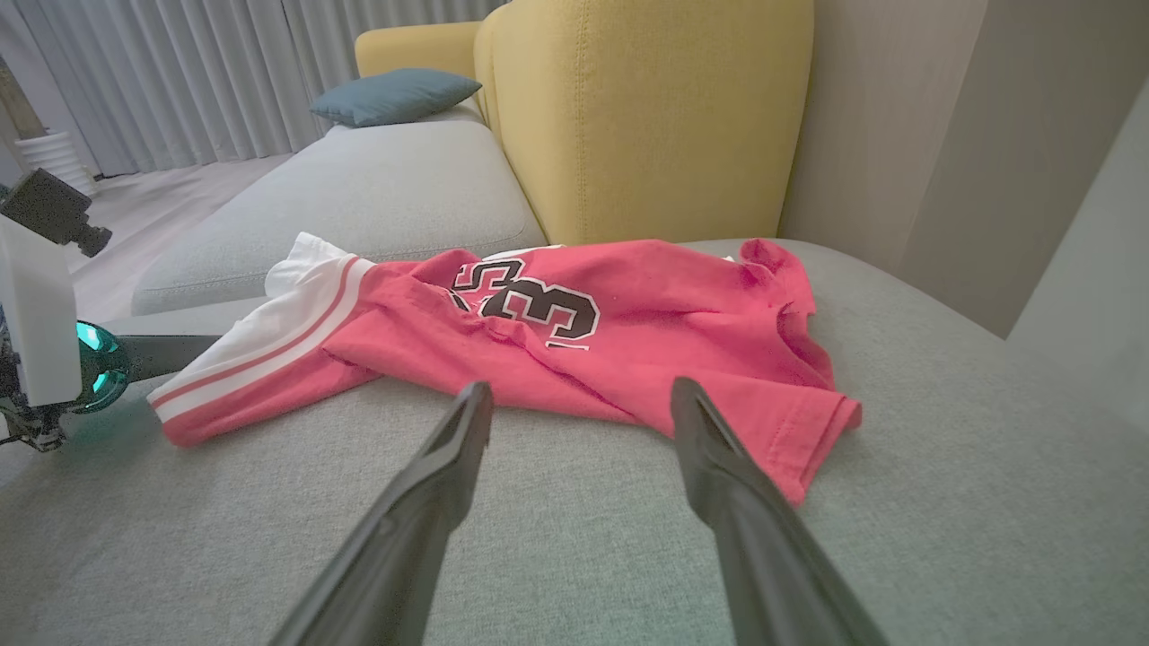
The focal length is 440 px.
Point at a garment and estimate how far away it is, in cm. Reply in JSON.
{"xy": [610, 331], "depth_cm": 29.4}
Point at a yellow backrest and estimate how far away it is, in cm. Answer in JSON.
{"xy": [647, 116], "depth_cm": 49.0}
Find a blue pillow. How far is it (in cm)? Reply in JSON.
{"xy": [395, 93], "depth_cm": 144.4}
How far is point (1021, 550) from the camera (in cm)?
17.7
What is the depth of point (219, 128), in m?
2.980
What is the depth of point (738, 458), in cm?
8.3
